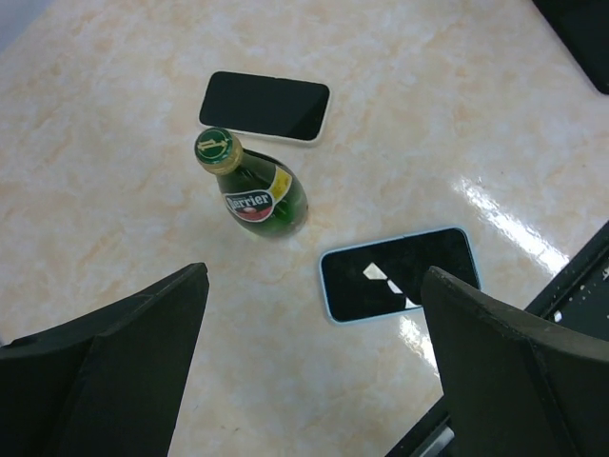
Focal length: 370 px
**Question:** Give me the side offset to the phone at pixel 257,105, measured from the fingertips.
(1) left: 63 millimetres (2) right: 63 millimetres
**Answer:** 1

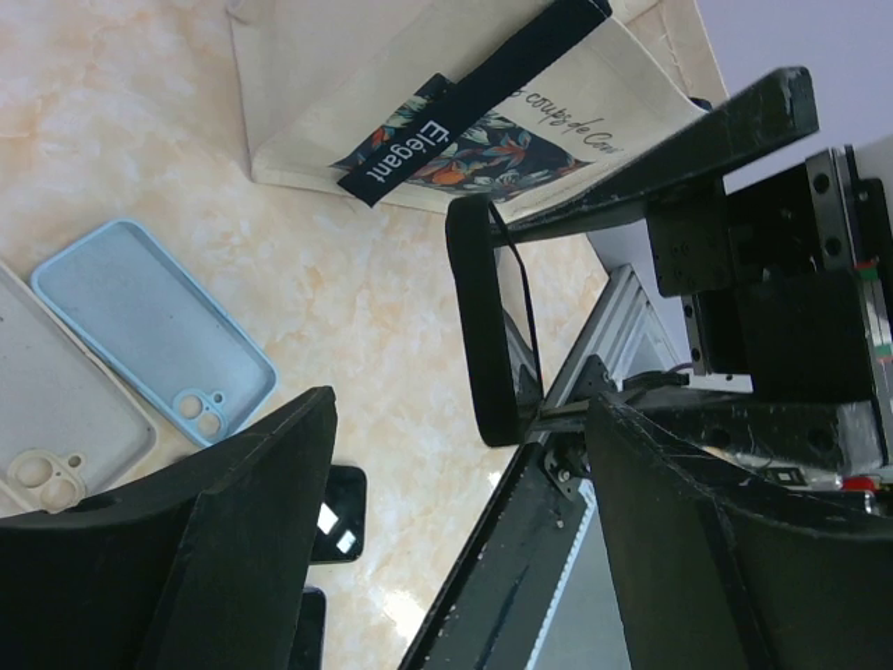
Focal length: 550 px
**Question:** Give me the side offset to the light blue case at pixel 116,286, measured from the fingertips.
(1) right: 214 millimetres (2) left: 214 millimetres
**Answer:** 2

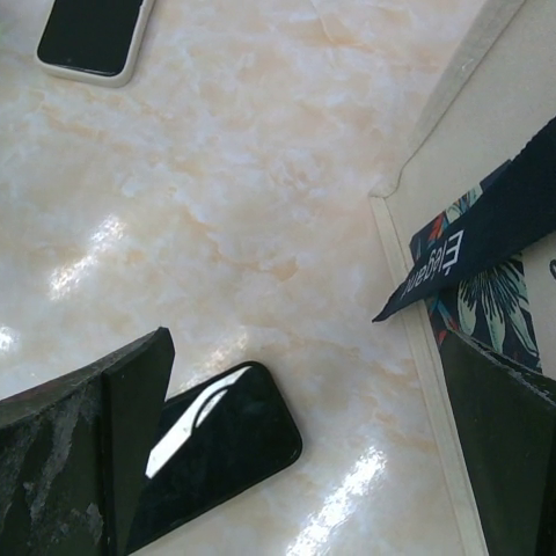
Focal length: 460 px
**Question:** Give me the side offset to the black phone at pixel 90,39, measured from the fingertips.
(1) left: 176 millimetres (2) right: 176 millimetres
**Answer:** 1

